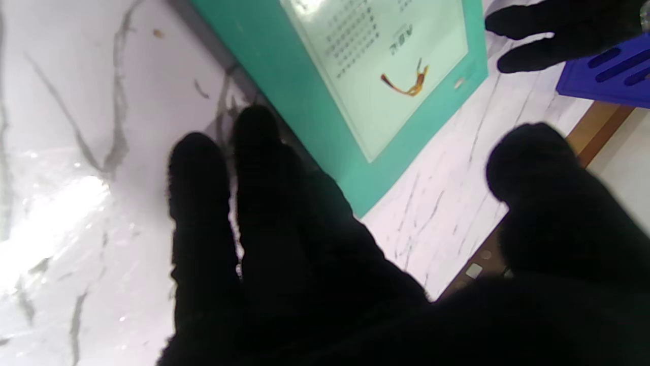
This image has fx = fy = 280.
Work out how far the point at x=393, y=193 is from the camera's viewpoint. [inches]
It's 8.0 in away.
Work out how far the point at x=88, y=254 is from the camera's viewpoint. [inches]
It's 3.7 in away.
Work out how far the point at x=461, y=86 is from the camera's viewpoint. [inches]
It's 7.7 in away.
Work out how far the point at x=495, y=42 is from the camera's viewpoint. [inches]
It's 8.5 in away.
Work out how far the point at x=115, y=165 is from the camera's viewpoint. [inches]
It's 3.5 in away.
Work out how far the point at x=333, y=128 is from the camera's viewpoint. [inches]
It's 5.4 in away.
